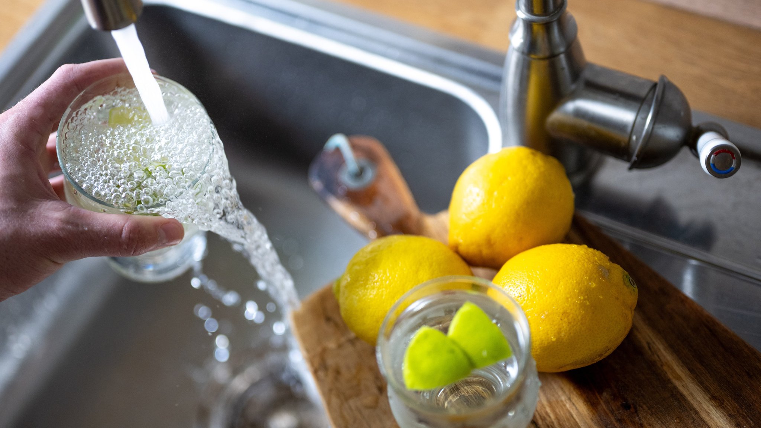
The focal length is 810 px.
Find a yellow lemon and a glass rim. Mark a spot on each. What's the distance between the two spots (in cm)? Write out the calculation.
Yellow lemon: pixel (570, 303), depth ≈ 42.1 cm
Glass rim: pixel (440, 281), depth ≈ 41.6 cm
Gap in the image plane ≈ 6.9 cm
Depth gap = 42.1 - 41.6 = 0.5 cm
Distance = sqrt(gap in the image plane^2 + depth gap^2) = sqrt(6.9^2 + 0.5^2) = 6.9 cm
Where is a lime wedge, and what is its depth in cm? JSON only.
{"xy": [433, 361], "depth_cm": 39.0}
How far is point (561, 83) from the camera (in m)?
0.498
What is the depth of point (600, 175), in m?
0.578
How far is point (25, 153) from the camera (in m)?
0.460
